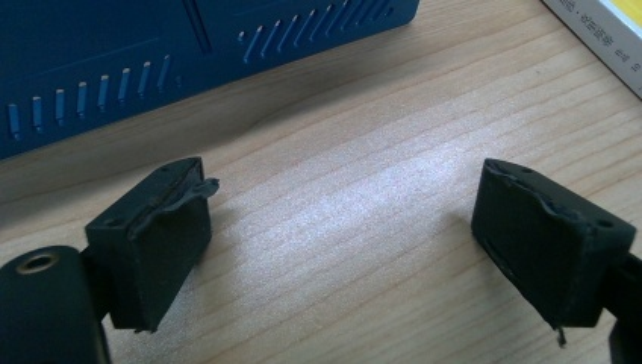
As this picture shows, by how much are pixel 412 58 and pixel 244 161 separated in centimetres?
7.9

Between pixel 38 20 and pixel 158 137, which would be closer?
pixel 38 20

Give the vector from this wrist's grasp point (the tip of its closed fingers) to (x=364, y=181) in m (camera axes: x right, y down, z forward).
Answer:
(0.004, -0.002, -0.003)

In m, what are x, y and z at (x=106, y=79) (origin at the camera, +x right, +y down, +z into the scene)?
(-0.066, -0.032, 0.101)

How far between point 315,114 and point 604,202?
0.101m

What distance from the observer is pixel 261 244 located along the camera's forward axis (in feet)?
0.327

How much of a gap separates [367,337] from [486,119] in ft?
0.286

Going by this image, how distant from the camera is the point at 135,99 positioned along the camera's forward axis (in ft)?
0.368

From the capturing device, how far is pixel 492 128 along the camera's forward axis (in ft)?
0.390

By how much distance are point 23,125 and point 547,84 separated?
0.185m

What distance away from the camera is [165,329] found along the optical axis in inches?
3.54

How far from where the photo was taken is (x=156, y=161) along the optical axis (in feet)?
0.364

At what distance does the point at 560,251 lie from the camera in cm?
6.3

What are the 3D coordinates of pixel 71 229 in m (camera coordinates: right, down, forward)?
(-0.077, 0.015, 0.101)

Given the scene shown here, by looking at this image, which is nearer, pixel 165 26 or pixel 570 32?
pixel 165 26

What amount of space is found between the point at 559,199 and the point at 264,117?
91 mm

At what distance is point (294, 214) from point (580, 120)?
0.111 meters

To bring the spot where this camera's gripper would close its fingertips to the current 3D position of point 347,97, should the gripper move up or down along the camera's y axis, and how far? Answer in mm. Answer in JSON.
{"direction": "up", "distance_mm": 34}

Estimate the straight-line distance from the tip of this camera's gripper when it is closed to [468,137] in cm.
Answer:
4.7

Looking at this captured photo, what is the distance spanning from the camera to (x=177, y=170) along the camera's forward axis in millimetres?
81

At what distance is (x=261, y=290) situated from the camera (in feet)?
0.310

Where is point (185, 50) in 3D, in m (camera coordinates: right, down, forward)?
(-0.043, -0.042, 0.105)

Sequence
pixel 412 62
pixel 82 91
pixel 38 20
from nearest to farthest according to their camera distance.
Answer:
pixel 38 20, pixel 82 91, pixel 412 62

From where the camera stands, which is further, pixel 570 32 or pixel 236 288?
pixel 570 32

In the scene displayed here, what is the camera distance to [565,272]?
62mm

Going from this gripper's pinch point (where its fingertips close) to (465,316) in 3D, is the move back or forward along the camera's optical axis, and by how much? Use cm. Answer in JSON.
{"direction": "back", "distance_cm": 1.9}

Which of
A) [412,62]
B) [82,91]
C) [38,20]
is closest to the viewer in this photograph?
[38,20]
